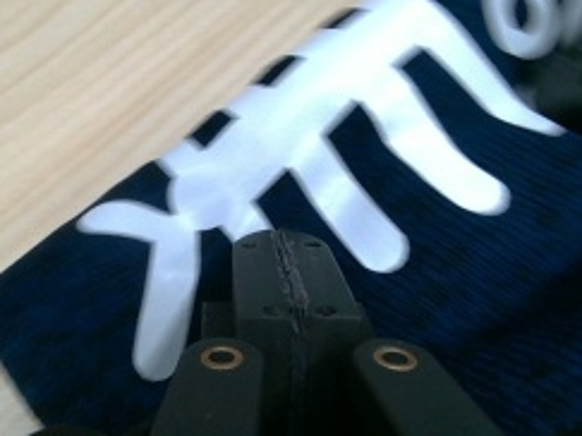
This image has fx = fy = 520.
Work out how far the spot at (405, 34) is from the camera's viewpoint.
approximately 11.8 cm
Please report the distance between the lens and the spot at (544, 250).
approximately 10.0 cm
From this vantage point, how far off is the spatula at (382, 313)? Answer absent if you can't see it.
absent
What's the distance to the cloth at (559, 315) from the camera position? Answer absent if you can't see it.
approximately 9.6 cm
